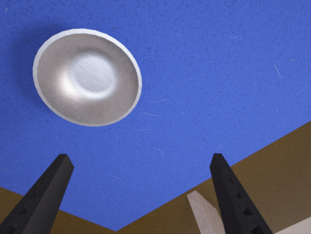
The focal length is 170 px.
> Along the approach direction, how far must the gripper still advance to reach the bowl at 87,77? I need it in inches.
3.8 in
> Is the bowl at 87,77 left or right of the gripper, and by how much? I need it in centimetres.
left: 6.1 cm
